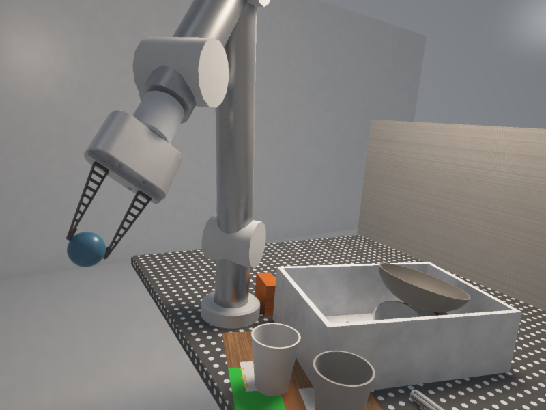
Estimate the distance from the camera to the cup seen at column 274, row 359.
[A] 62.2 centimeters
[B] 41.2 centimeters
A
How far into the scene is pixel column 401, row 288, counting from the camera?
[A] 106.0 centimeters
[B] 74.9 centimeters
B
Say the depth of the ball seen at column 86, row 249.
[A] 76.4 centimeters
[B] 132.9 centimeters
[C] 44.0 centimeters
C
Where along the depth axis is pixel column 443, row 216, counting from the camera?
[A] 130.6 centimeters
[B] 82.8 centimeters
A
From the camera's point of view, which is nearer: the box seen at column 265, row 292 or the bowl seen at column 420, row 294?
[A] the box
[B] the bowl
B
